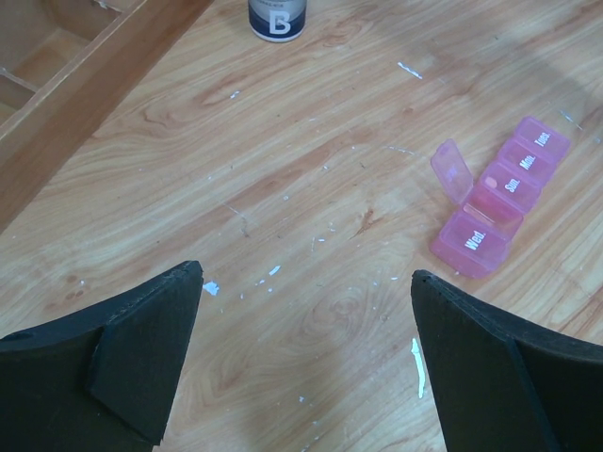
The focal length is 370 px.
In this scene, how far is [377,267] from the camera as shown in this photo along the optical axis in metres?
0.246

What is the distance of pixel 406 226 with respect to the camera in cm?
26.1

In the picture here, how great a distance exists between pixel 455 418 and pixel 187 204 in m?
0.207

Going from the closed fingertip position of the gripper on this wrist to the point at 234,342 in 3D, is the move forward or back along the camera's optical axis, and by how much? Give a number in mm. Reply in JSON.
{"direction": "forward", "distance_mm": 69}

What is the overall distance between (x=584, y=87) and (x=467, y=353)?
0.362m

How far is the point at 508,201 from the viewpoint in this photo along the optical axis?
9.80 inches

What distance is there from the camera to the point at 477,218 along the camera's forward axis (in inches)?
9.66

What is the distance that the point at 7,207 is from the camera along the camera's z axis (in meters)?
0.230

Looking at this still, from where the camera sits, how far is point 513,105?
0.320 metres

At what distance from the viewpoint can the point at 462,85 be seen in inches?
12.76

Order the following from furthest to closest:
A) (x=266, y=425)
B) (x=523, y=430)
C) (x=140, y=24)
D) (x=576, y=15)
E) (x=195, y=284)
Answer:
(x=576, y=15)
(x=140, y=24)
(x=266, y=425)
(x=195, y=284)
(x=523, y=430)

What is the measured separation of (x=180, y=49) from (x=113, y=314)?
0.951 ft

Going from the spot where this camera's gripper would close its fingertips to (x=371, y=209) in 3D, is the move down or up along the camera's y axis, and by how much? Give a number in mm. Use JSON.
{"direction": "up", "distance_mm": 33}

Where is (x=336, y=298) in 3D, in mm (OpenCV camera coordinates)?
(19, 44, 235)

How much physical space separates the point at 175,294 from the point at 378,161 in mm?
202

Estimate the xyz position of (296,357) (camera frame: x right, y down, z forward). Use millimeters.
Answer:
(-7, 76, 218)

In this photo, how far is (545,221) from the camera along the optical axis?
0.272 m

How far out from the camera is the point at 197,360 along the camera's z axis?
213mm

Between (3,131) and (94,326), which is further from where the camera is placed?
(3,131)

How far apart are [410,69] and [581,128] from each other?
0.515 ft

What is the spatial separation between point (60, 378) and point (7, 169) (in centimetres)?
21.3

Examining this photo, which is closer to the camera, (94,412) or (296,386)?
(94,412)

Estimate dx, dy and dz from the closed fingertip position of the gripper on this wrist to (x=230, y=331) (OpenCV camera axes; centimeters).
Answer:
(-4.6, 4.3, 7.2)

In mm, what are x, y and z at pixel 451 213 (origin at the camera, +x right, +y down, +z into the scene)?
(106, -12, 269)

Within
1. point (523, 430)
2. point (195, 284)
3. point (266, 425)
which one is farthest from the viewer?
point (266, 425)

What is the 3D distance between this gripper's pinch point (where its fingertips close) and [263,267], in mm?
94

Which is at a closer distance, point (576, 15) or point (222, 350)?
point (222, 350)
